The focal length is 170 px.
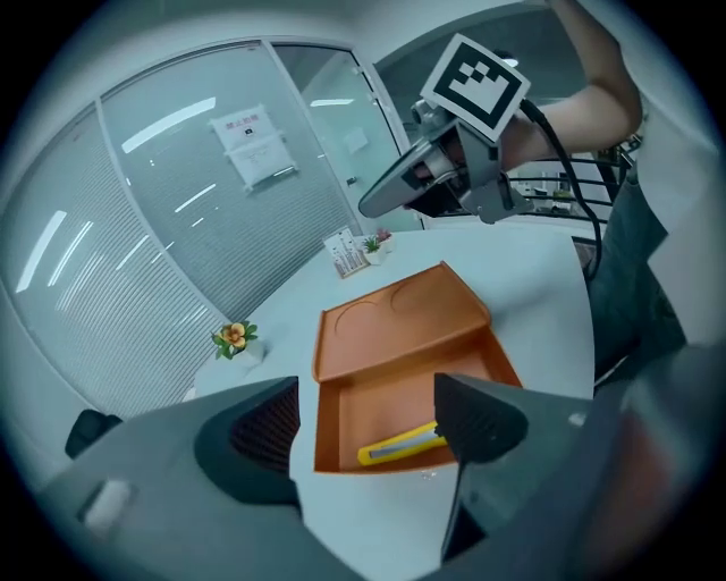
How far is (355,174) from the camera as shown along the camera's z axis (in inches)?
74.66

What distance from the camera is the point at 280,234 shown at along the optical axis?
2.894 feet

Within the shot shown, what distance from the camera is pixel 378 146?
1492 millimetres

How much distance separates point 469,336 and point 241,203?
41.38 inches

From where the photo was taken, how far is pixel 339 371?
21.7 cm

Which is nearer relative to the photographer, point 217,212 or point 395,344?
point 395,344

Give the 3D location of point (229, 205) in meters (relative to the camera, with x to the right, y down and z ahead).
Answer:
(-0.680, -0.431, 0.666)

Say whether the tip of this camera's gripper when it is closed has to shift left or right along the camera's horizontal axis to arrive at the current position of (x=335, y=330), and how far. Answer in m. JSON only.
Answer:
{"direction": "left", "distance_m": 0.059}

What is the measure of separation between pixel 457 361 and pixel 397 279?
251 millimetres

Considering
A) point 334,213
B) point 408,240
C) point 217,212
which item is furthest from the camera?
point 334,213

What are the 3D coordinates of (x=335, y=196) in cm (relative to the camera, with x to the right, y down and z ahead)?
(-21.0, -64.7, 106.3)

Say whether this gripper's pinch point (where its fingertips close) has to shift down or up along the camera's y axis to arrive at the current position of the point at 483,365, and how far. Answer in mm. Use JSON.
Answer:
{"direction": "down", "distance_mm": 44}

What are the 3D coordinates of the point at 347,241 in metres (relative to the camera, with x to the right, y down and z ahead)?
(-0.057, -0.158, 0.515)

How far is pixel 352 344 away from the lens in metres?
0.244

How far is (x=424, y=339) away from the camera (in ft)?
0.654

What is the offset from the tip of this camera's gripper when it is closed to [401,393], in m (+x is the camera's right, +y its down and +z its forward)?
(0.041, 0.088, 0.106)

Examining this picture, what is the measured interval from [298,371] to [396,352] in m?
0.239

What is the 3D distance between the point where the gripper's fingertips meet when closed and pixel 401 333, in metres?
0.119

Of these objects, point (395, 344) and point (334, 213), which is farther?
point (334, 213)

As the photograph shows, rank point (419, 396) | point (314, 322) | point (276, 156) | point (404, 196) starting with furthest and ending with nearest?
point (276, 156)
point (314, 322)
point (419, 396)
point (404, 196)

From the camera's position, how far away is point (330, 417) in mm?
204

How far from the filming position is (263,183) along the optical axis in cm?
75.1

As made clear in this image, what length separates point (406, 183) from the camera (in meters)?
0.135

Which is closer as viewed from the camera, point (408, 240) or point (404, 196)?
point (404, 196)

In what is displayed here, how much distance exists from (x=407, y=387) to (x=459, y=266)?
284 millimetres

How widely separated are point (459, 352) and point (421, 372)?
0.062 m

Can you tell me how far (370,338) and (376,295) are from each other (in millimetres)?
85
